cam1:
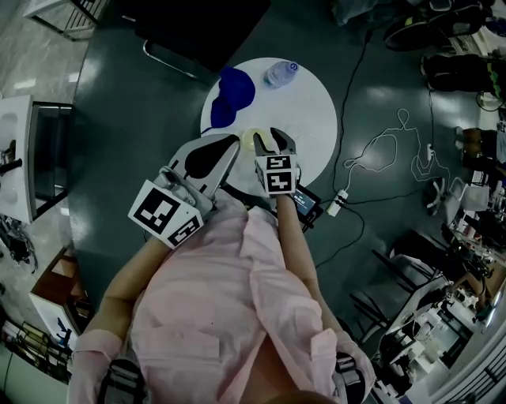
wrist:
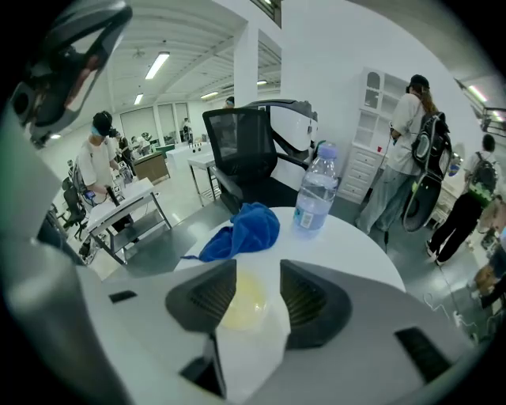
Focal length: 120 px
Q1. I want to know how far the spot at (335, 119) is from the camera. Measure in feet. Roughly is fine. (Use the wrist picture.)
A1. 5ft

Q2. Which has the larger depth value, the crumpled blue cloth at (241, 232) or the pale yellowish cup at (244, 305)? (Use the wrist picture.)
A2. the crumpled blue cloth

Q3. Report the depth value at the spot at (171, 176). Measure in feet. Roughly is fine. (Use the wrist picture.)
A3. 8ft

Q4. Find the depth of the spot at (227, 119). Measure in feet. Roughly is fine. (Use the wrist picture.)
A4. 2ft

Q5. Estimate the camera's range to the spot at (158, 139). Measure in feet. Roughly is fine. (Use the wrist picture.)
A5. 13ft

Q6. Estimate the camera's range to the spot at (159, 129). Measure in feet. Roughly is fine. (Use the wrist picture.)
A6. 12ft

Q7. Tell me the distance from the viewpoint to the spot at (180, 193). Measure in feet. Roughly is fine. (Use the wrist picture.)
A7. 6ft

